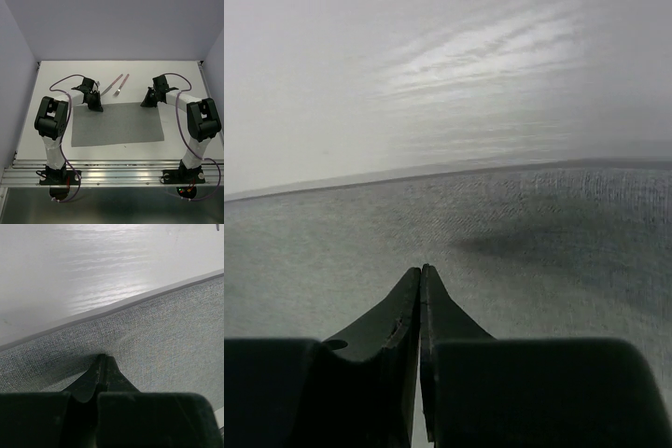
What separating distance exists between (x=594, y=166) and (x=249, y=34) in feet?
0.540

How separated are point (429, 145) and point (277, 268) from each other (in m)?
0.127

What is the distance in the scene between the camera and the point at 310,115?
0.571ft

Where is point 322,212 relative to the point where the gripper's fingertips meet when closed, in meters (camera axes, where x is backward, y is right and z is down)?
(-0.025, -0.049, -0.026)

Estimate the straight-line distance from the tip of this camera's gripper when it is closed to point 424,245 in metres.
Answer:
0.011

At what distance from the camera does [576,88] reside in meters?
0.117

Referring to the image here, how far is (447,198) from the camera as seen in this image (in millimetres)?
138

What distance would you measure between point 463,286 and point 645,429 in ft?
0.401

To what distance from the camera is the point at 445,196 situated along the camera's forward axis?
0.455 feet

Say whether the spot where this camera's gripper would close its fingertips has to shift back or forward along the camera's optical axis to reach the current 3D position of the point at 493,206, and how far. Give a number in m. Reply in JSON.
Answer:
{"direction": "back", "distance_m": 0.021}

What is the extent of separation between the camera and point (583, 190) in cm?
11.3

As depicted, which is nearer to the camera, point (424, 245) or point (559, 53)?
point (559, 53)

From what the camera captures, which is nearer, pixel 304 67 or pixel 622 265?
pixel 622 265

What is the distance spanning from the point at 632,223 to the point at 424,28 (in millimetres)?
96

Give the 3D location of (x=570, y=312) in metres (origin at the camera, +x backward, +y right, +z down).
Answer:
(-0.132, 0.044, 0.031)

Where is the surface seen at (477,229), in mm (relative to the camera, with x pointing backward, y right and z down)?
(-135, 11, 2)

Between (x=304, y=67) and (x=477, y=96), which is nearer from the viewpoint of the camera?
(x=477, y=96)

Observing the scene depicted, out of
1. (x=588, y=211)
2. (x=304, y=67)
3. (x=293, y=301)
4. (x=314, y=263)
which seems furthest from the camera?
(x=293, y=301)

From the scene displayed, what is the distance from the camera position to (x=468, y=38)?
12.6cm

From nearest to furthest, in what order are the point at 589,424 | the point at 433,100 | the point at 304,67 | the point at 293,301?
the point at 589,424 → the point at 433,100 → the point at 304,67 → the point at 293,301

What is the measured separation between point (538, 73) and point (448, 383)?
0.370 ft

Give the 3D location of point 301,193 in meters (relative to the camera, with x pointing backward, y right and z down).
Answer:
(-0.203, -0.082, -0.017)

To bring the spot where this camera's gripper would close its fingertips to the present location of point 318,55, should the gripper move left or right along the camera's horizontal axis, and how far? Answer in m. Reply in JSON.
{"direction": "left", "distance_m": 0.045}

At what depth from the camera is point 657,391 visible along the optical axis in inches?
1.27

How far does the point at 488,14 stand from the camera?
11.9 cm

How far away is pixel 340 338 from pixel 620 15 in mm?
112

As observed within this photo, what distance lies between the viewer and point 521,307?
14.2 cm
